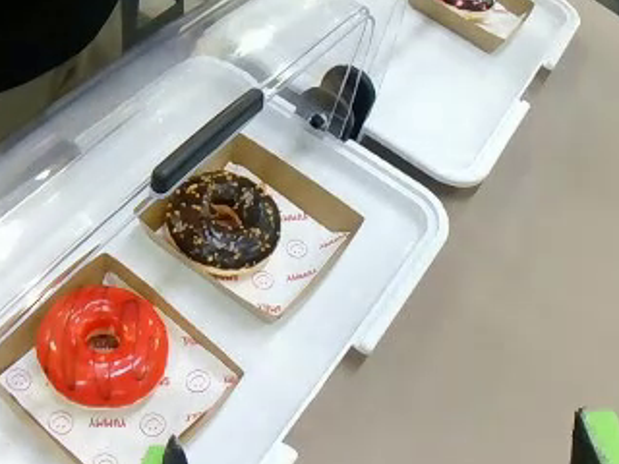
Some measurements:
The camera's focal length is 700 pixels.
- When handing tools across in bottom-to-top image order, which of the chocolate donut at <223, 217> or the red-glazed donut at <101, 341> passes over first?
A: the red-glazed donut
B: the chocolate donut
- A
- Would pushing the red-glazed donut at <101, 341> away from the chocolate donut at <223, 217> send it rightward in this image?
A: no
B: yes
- A
